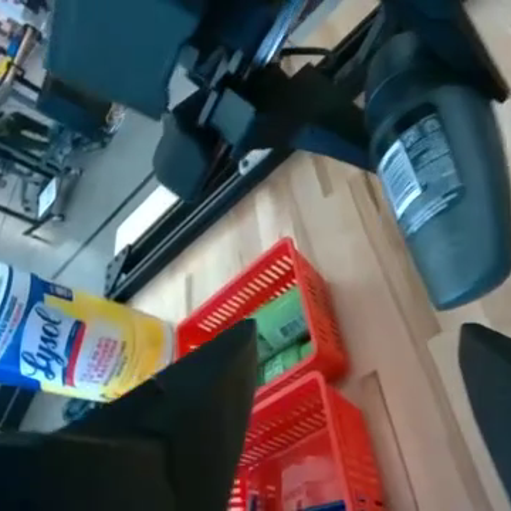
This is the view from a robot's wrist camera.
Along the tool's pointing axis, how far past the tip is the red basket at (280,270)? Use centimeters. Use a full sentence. Measured along the approach axis, the fingertips are short of the red basket at (280,270) by 27.1 cm.
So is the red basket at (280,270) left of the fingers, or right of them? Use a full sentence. To line up with the red basket at (280,270), the gripper must shift left.
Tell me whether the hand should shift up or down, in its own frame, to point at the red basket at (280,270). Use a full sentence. In gripper coordinates, pointing straight at the red basket at (280,270) requires the gripper to move down.
